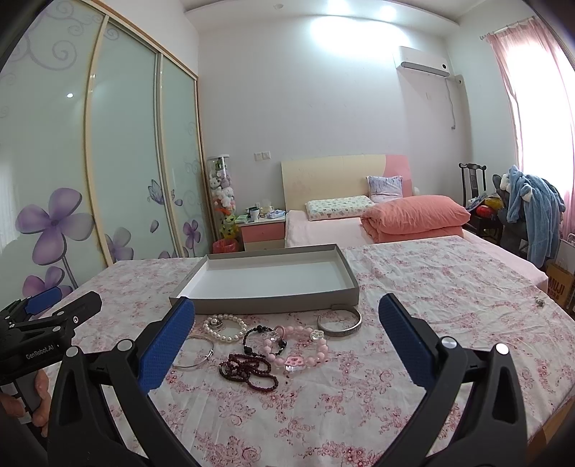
| the shallow grey cardboard tray located at <273, 304> depth | 0.33 m. |
| proximity winner the point at <367, 381> vs the point at <190, 109> | The point at <367, 381>. |
| point-to-point distance the shallow grey cardboard tray located at <273, 304>–the point at <238, 276> | 0.17 m. |
| the point at <238, 276> camera depth | 0.48 m. |
